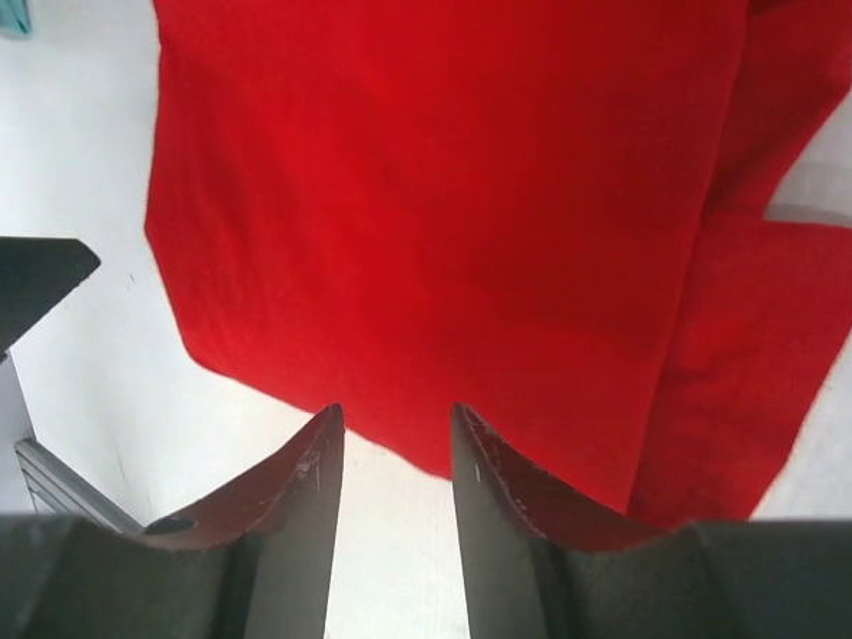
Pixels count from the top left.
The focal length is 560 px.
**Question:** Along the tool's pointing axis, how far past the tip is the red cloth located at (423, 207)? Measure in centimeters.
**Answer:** 9.2 centimeters

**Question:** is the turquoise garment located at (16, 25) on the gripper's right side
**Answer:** No

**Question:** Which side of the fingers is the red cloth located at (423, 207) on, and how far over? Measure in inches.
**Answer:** Right 0.5 inches

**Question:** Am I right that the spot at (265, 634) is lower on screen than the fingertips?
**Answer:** Yes

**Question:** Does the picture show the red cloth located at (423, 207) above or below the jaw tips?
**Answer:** Above

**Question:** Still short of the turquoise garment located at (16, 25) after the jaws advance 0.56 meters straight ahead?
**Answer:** No

